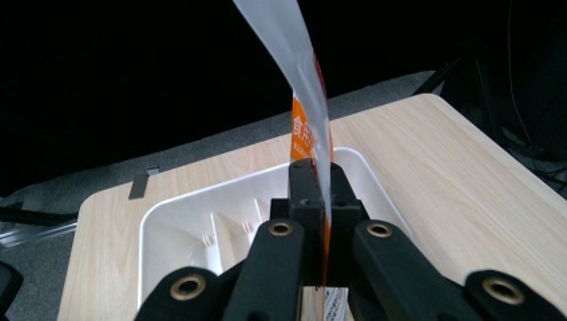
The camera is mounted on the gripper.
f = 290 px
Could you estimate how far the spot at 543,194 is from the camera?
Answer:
Roughly 35.3 cm.
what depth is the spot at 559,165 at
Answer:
Roughly 113.2 cm.
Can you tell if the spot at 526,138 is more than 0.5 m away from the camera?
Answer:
Yes.
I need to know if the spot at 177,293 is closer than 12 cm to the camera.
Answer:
Yes.
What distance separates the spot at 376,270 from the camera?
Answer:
Roughly 5.9 cm.
